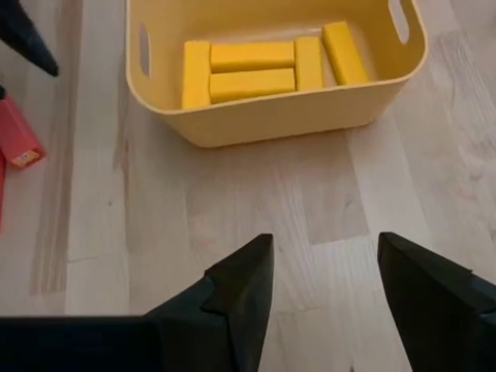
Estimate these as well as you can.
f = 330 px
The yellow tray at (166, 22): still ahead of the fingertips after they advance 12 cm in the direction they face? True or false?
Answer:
True
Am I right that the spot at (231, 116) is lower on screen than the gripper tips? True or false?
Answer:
False
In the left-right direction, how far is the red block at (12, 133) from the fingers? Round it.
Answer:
25 cm to the left
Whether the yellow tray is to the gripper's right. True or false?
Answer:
False
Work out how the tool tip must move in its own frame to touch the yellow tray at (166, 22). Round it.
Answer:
12 cm to the left, then 9 cm up, then 21 cm forward
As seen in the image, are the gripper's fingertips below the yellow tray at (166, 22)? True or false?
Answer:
True
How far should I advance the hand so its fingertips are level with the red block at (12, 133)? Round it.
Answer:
17 cm
